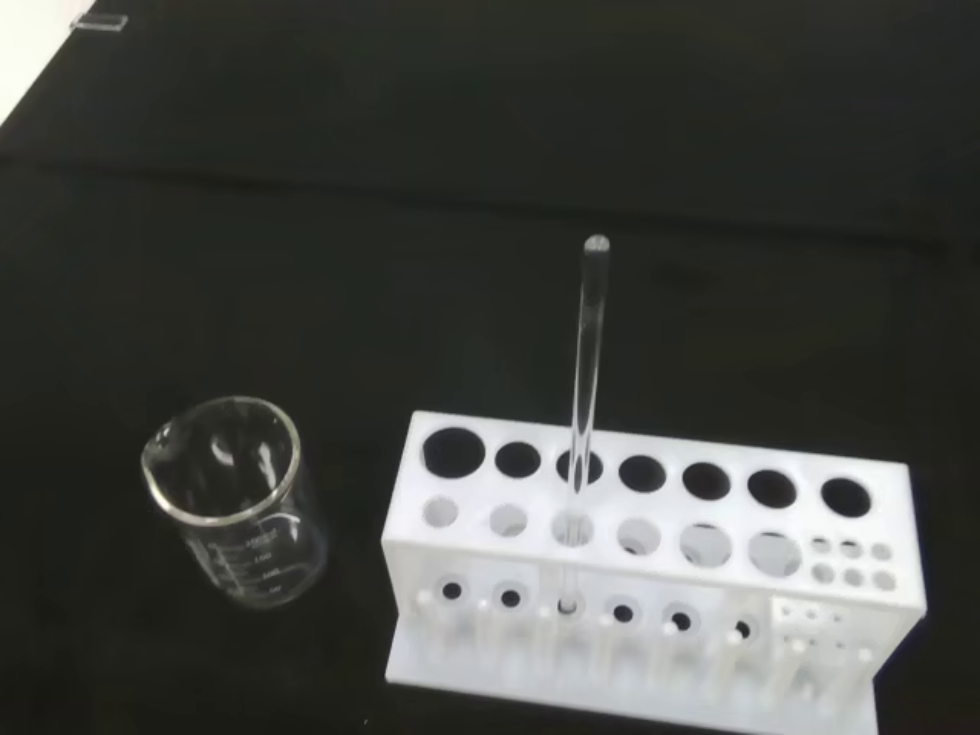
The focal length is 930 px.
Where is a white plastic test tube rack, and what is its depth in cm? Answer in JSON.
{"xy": [751, 578], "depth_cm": 38.7}
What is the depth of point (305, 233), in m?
0.648
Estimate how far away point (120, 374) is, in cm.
57.3
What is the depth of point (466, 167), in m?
0.689
